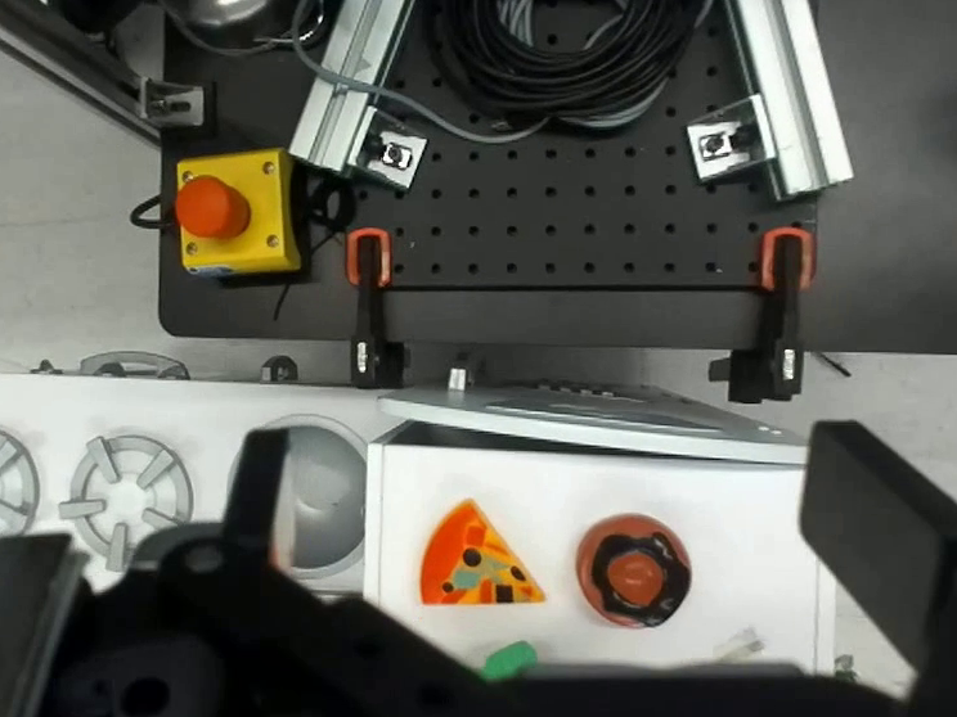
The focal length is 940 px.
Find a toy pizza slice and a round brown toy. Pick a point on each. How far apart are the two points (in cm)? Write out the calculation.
Toy pizza slice: pixel (471, 573), depth ≈ 52.9 cm
Round brown toy: pixel (632, 554), depth ≈ 50.1 cm
Difference in the image plane ≈ 8.4 cm
Depth difference = 52.9 - 50.1 = 2.8 cm
Straight-line distance = √(difference in the image plane² + depth difference²) = √(8.4² + 2.8²) = 8.9 cm
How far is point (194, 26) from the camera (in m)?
0.644
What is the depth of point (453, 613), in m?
0.547
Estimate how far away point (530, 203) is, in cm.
63.3
